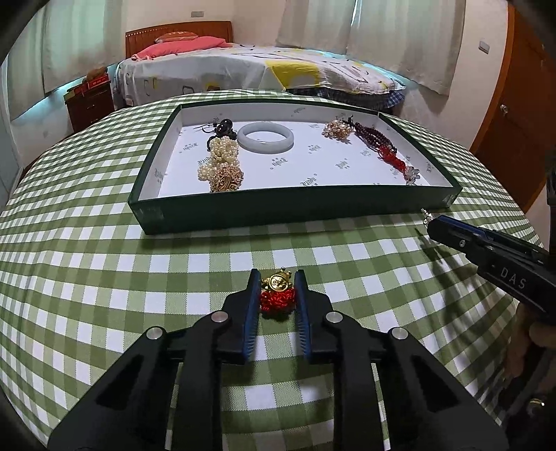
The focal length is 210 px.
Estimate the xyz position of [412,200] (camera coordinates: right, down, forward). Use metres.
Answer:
(0.129, -0.023, 0.176)

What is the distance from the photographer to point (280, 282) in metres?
0.123

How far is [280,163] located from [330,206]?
0.086m

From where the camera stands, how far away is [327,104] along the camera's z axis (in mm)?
294

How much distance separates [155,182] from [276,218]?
11.2 centimetres

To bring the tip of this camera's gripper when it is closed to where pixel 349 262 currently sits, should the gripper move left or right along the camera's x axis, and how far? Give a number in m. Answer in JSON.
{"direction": "right", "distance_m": 0.051}

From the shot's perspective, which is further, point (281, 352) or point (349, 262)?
point (349, 262)

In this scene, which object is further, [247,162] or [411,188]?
[247,162]

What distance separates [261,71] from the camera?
447 mm

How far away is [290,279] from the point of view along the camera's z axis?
0.132 m

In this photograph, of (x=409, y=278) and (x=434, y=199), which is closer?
(x=409, y=278)

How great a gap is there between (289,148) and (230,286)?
0.572 feet

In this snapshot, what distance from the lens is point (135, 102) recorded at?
111.4cm

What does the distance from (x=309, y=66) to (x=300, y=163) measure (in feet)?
1.709

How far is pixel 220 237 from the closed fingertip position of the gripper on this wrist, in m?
0.052

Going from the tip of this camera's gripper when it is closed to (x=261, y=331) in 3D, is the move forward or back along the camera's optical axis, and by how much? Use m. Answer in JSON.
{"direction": "back", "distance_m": 0.021}

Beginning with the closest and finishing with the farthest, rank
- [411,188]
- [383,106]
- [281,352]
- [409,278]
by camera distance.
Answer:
[281,352]
[409,278]
[411,188]
[383,106]

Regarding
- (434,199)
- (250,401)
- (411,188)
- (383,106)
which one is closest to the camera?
(250,401)

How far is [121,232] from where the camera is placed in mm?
140

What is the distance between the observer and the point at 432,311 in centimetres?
12.1

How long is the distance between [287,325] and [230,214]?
0.081m

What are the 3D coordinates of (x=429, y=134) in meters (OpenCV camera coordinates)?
(0.403, -0.238, 0.428)

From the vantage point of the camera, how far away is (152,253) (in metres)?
0.133

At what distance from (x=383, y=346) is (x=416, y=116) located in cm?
186.5

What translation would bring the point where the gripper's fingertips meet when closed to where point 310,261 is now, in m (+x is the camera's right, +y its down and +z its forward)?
(0.022, -0.009, 0.014)

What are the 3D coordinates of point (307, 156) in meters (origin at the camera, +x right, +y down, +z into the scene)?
(0.033, -0.077, 0.233)

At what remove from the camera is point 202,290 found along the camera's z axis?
4.77 inches
